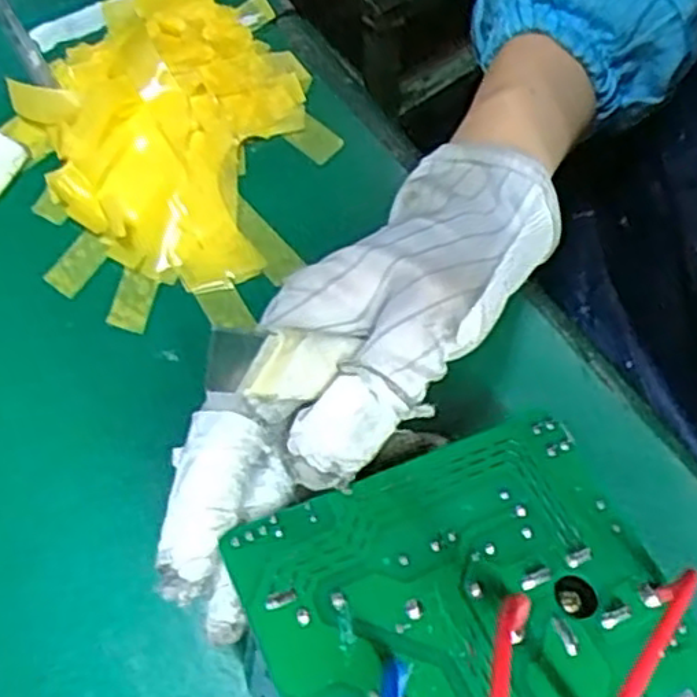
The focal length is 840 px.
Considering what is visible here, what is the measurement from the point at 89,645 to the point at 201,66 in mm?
230

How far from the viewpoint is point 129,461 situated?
308 mm

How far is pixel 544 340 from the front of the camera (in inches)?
12.46

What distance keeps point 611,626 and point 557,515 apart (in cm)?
3.2

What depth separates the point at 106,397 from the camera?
31.8cm

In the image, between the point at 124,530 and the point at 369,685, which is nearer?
the point at 369,685

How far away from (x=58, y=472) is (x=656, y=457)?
21.3 cm

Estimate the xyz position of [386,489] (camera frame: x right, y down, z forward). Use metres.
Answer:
(0.011, 0.040, 0.239)

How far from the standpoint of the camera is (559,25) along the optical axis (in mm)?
317

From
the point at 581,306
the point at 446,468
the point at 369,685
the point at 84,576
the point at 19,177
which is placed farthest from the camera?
the point at 581,306

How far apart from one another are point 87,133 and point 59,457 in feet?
0.432

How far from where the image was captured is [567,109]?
0.313 metres

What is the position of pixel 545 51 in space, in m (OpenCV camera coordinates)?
(0.075, -0.113, 0.315)

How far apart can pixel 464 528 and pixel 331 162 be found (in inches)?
7.06

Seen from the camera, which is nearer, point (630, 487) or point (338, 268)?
point (338, 268)

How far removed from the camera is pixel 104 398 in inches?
12.51

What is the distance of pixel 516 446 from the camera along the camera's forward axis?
0.253 m

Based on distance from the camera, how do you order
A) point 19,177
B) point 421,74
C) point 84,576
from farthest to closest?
point 421,74
point 19,177
point 84,576

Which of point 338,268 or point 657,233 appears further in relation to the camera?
point 657,233

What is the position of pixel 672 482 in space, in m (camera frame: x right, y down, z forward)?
(0.113, 0.047, 0.293)

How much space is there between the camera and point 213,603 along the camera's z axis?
0.755 ft

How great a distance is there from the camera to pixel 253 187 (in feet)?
1.153

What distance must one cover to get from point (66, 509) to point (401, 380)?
0.456 ft
